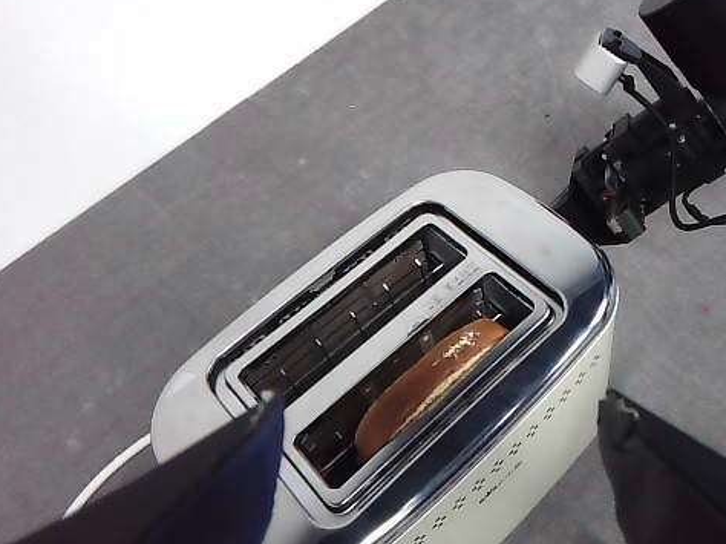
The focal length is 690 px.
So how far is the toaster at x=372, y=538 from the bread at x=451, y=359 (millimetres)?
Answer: 96 millimeters
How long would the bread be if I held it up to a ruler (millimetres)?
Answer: 98 millimeters
